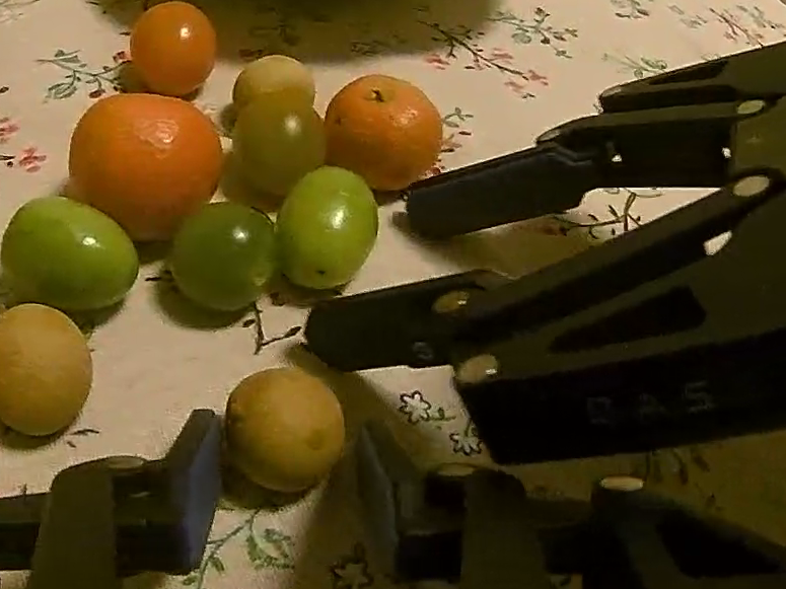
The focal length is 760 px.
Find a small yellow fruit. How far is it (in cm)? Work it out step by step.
Location: (283, 429)
Edges: (279, 366), (293, 494)
Apparent size = √((293 - 279)² + (494 - 366)²) = 129 px
True size ≈ 2.7 cm
Depth = focal length × true size / apparent size = 760 × 2.7 / 129 = 15.9 cm
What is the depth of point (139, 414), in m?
0.169
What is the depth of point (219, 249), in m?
0.182
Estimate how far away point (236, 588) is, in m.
0.143
